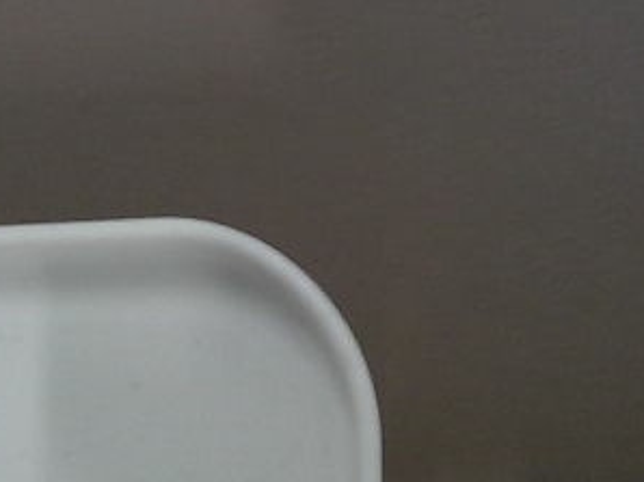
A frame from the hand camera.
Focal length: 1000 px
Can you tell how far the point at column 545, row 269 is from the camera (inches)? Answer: 8.2
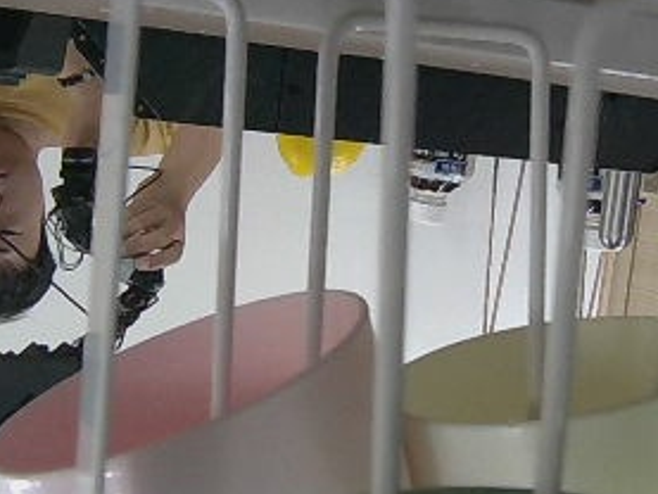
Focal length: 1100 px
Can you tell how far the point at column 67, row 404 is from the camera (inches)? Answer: 8.9
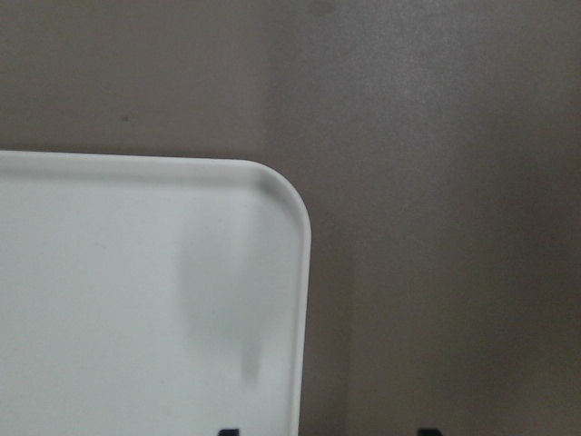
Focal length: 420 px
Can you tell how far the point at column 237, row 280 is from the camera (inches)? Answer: 7.9
